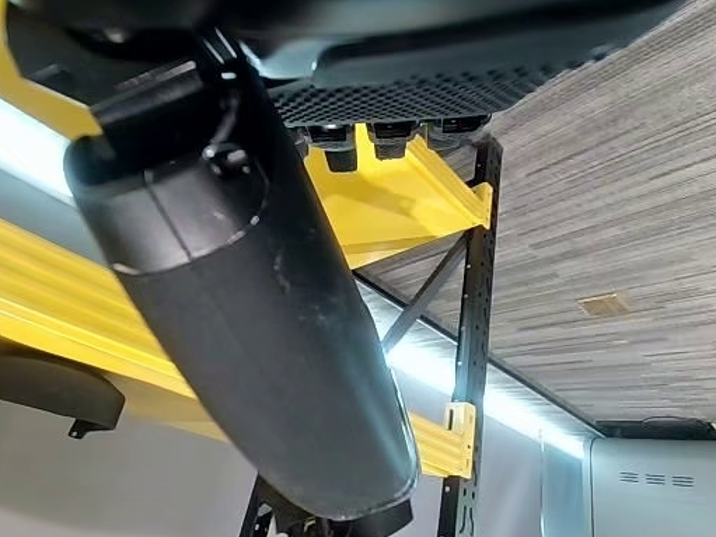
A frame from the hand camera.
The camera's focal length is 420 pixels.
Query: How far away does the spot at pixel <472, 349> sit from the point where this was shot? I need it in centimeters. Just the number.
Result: 67.8
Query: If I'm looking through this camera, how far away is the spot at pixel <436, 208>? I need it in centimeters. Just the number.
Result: 64.5
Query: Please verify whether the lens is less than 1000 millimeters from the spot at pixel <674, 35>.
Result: yes
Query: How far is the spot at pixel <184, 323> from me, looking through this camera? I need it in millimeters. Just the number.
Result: 66
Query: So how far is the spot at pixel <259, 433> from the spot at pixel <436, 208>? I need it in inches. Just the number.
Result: 23.6
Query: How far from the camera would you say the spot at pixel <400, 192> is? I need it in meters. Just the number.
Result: 0.629
